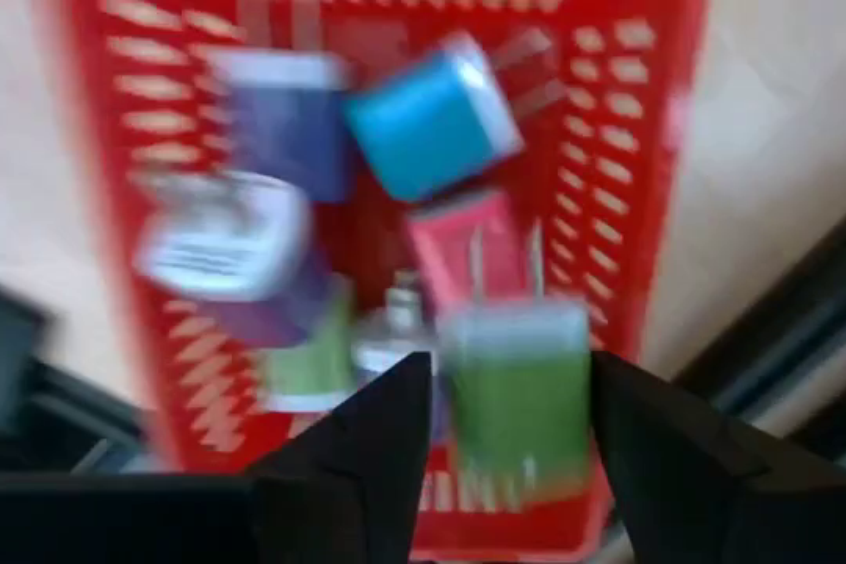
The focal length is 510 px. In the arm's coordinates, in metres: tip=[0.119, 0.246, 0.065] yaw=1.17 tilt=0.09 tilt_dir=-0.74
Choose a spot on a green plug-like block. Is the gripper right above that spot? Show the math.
Green plug-like block: pixel (513, 400)
Where the gripper would land: (508, 370)
Offset right in the picture ≈ 0.000 m
Offset up in the picture ≈ 0.004 m
Picture right, in the arm's axes = (cos(yaw), sin(yaw)) = (cos(1.17), sin(1.17)) = (0.390, 0.921)
Picture up, in the arm's axes = (-sin(yaw), cos(yaw)) = (-0.921, 0.390)
Move = offset right × picture right + offset up × picture up = 0.000 × (0.390, 0.921) + 0.004 × (-0.921, 0.390) = (-0.004, 0.002) m
Goal = tip + move = (0.119, 0.246) + (-0.004, 0.002) = (0.115, 0.248) m
Length of the move = √((-0.004)² + 0.002²) = 0.004 m
Lined up (within 0.02 m)? 0.004 < 0.02, so yes
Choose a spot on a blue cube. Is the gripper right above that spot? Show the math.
Blue cube: pixel (434, 118)
Where the gripper would land: (508, 370)
Offset right in the picture ≈ -0.017 m
Offset up in the picture ≈ 0.048 m
Picture right, in the arm's axes = (cos(yaw), sin(yaw)) = (cos(1.17), sin(1.17)) = (0.390, 0.921)
Picture up, in the arm's axes = (-sin(yaw), cos(yaw)) = (-0.921, 0.390)
Move = offset right × picture right + offset up × picture up = -0.017 × (0.390, 0.921) + 0.048 × (-0.921, 0.390) = (-0.051, 0.003) m
Goal = tip + move = (0.119, 0.246) + (-0.051, 0.003) = (0.068, 0.249) m
Length of the move = √((-0.051)² + 0.003²) = 0.051 m
Lined up (within 0.02 m)? 0.051 ≥ 0.02, so no
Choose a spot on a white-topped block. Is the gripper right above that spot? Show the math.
White-topped block: pixel (215, 243)
Where the gripper would land: (508, 370)
Offset right in the picture ≈ -0.063 m
Offset up in the picture ≈ 0.024 m
Picture right, in the arm's axes = (cos(yaw), sin(yaw)) = (cos(1.17), sin(1.17)) = (0.390, 0.921)
Picture up, in the arm's axes = (-sin(yaw), cos(yaw)) = (-0.921, 0.390)
Move = offset right × picture right + offset up × picture up = -0.063 × (0.390, 0.921) + 0.024 × (-0.921, 0.390) = (-0.047, -0.049) m
Goal = tip + move = (0.119, 0.246) + (-0.047, -0.049) = (0.072, 0.197) m
Length of the move = √((-0.047)² + (-0.049)²) = 0.068 m
Lined up (within 0.02 m)? 0.068 ≥ 0.02, so no
